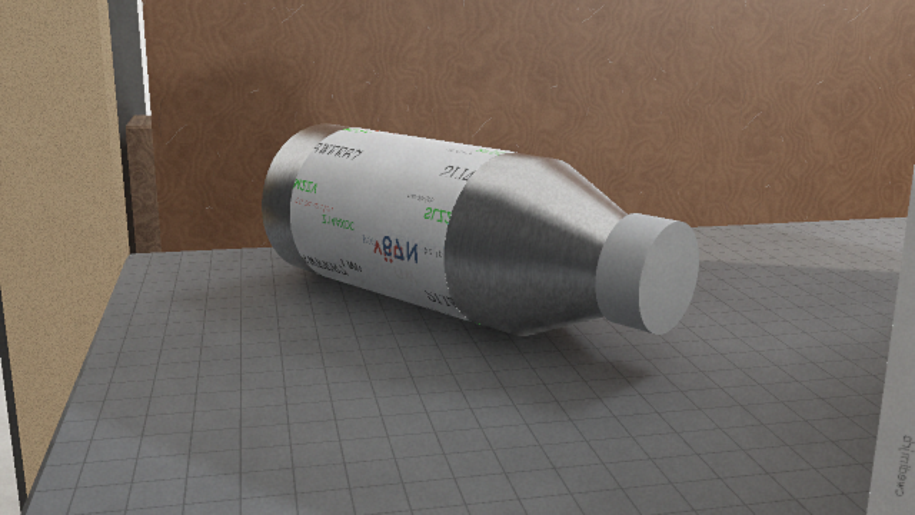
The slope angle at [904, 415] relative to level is 90°.
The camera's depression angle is 16°.
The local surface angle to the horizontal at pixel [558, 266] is 84°.
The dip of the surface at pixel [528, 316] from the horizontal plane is 52°.
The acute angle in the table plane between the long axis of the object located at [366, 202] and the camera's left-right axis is 42°.
